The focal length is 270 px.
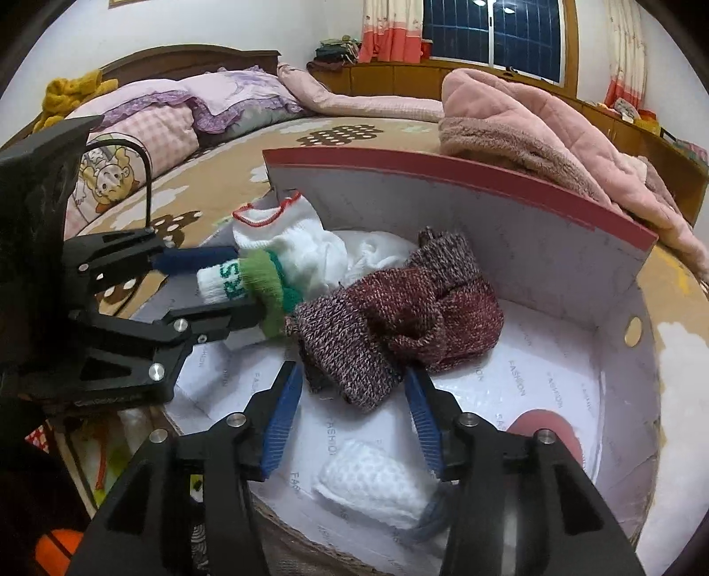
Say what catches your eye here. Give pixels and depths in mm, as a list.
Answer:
- box [443, 173]: 139 mm

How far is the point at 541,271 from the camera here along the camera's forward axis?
5.60 inches

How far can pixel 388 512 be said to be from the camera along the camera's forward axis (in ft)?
0.251

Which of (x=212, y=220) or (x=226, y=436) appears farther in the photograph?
(x=212, y=220)

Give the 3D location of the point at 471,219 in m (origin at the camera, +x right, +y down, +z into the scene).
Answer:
(0.070, -0.047, 0.149)

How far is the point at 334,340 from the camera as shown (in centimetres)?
11.6

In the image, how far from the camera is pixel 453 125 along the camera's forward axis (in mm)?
343

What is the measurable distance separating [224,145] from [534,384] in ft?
3.264

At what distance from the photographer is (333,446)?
11.9 cm

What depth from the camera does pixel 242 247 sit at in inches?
6.71

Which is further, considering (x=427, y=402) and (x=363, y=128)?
(x=363, y=128)

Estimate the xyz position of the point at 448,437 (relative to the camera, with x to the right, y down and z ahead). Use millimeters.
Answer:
(29, 43, 73)

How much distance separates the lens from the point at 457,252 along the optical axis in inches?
5.39

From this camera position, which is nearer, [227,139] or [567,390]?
[567,390]

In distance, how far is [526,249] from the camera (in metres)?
0.140

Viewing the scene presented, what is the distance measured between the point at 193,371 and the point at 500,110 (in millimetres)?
475

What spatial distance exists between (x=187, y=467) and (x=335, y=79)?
2.666 m

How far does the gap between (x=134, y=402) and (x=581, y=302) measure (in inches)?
9.89
